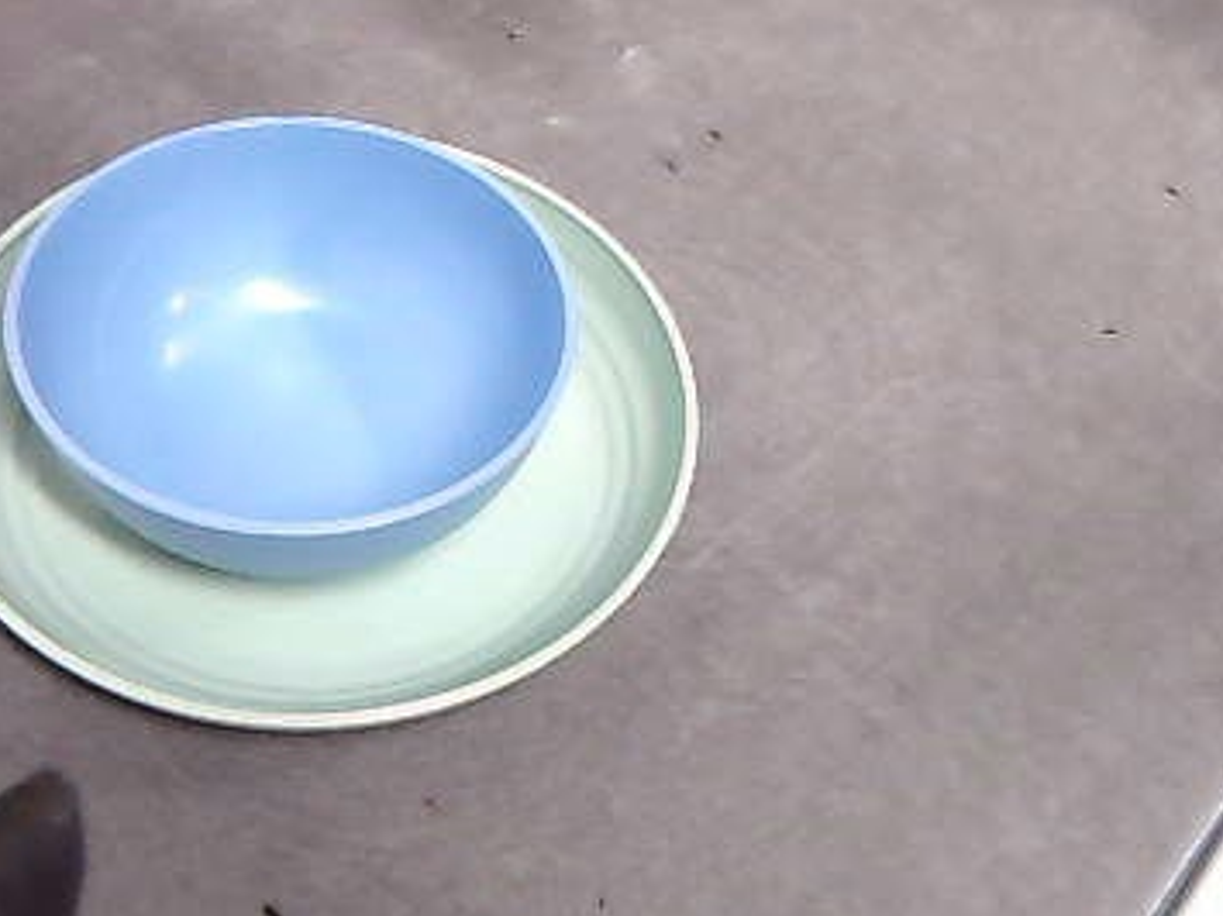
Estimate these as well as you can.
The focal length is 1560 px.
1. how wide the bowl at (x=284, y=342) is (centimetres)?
Close to 13.2 centimetres.
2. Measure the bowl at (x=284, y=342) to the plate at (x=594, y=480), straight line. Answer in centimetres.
That's roughly 9.7 centimetres.
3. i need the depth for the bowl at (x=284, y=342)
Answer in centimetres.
Roughly 44.1 centimetres.
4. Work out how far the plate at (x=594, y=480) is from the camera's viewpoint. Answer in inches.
Approximately 17.0 inches.
